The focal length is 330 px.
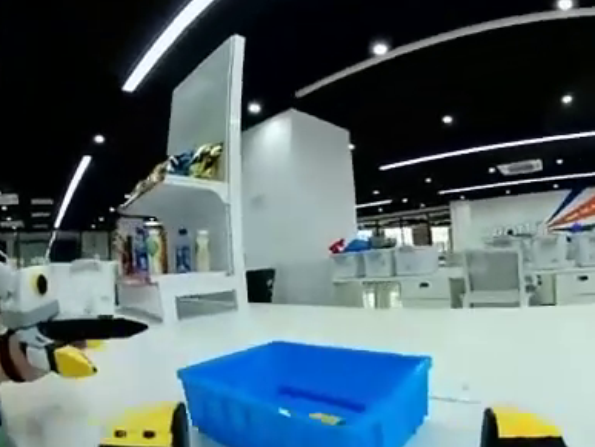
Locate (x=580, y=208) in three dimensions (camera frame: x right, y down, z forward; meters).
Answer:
(5.455, -0.468, 4.542)

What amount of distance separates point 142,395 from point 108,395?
2.42 inches

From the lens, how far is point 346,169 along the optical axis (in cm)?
391.5

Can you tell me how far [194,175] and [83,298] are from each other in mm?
664

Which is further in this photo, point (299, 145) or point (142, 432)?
point (299, 145)

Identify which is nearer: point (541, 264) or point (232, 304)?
point (232, 304)

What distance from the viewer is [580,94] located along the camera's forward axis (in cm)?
264.2

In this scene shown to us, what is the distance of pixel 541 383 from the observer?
0.934ft

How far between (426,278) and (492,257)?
1.777 ft

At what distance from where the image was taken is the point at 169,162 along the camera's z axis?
4.121ft

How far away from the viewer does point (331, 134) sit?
378.9cm

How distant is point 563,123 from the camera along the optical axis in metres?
3.42

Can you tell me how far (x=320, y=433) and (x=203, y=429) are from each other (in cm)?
18.1

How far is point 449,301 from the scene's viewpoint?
211.7 centimetres

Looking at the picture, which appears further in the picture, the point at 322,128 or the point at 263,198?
the point at 322,128

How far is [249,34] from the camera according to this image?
2536mm

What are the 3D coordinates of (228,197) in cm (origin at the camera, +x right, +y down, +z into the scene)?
(-29.3, -11.3, 135.2)

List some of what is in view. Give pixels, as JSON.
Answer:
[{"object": "blue box", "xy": [306, 417]}]
